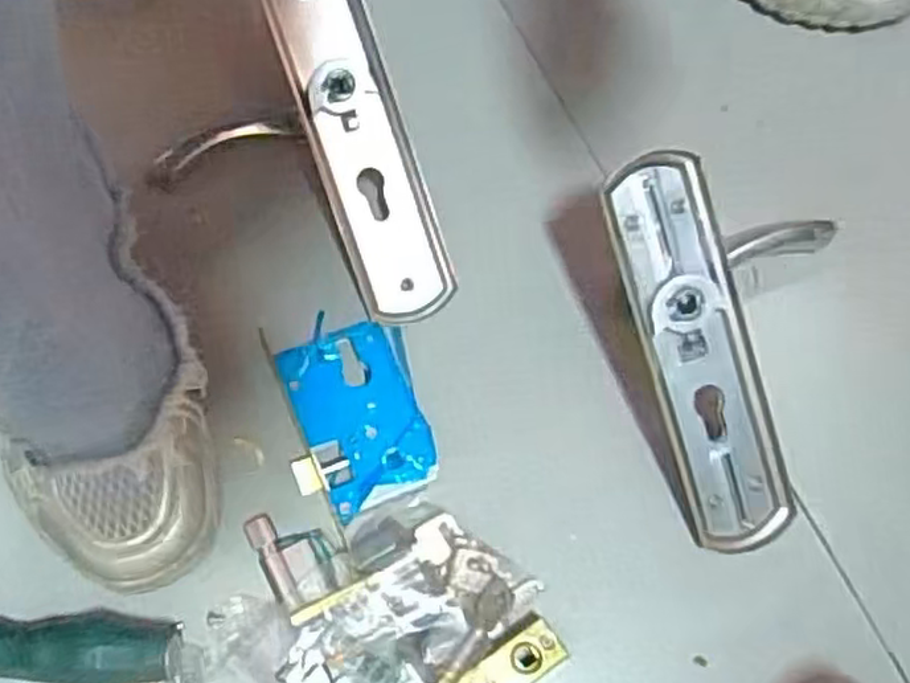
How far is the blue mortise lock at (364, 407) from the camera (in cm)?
45.0
